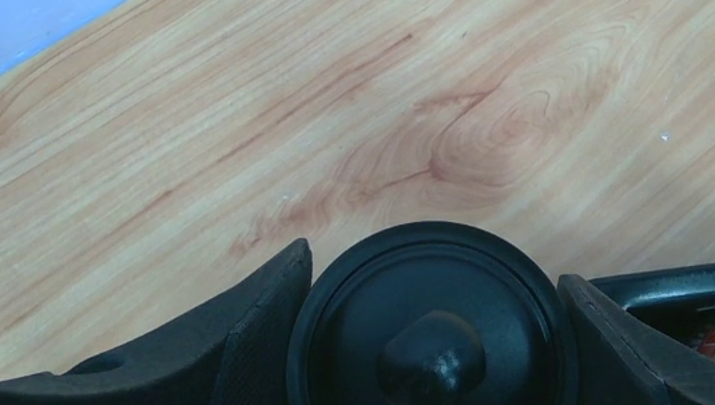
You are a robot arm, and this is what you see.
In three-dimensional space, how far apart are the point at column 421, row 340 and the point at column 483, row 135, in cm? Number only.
16.7
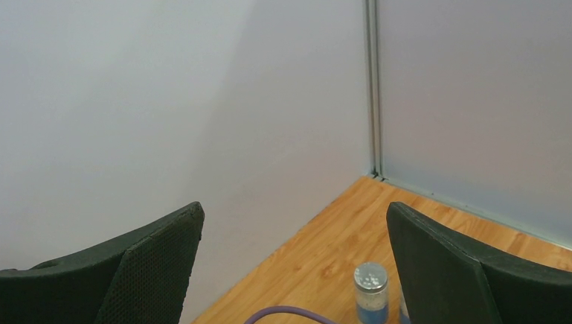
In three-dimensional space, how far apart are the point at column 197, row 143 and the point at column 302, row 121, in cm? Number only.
27.9
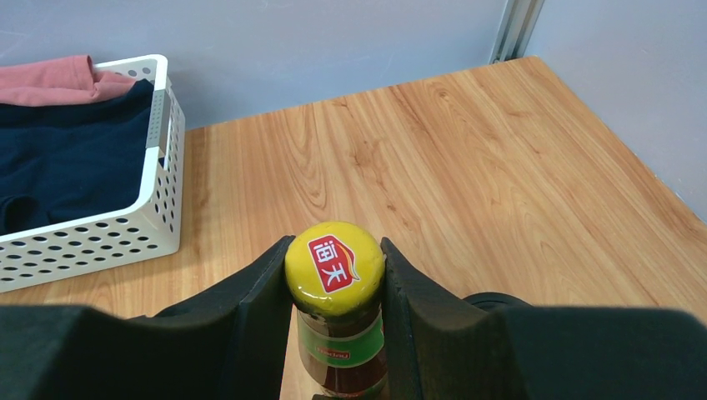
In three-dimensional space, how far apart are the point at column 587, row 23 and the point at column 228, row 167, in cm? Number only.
43.1
